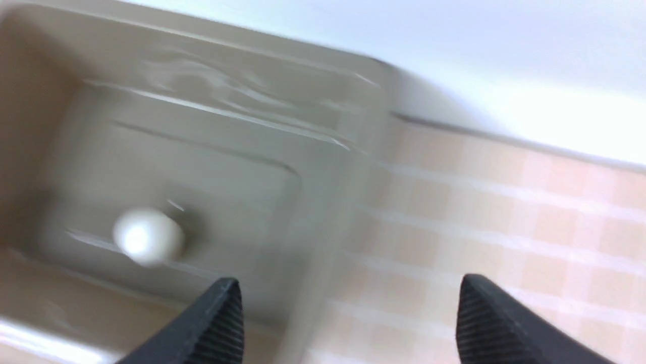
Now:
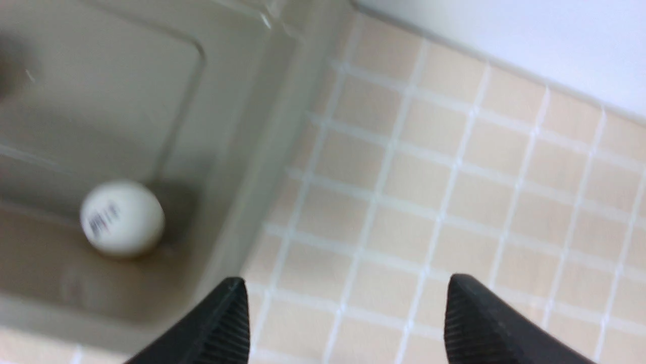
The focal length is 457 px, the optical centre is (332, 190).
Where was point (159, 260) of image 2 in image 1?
[262, 338]
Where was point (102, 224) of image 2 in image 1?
hidden
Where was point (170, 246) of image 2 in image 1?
[271, 327]
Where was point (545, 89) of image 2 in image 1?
[592, 165]
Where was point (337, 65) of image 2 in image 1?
[394, 169]
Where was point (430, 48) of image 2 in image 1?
[474, 144]
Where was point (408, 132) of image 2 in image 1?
[462, 217]
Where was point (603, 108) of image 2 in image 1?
out of view
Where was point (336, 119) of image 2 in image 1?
[397, 212]
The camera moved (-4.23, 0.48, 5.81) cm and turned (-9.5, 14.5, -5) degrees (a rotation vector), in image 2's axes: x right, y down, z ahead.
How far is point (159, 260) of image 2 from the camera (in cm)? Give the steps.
In image 1: (262, 338)
Lens distortion: small
With the camera's turn undone = (262, 338) rotated by (9.5, -14.5, 5) degrees = (131, 254)
Parallax in x = 131 - 159 = -28 px
Pixels from centre = 131 - 332 = -201 px
Depth = (focal length * move right - pixels from centre * move ahead) / parallax = (457 * (-4.23) - (-201) * 5.81) / (-28) = (-1933.11 - (-1167.81)) / (-28) = -765.3 / (-28) = 27.3 cm
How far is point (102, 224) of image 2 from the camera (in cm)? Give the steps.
In image 1: hidden, so can't triangulate
Estimated depth: about 23.6 cm
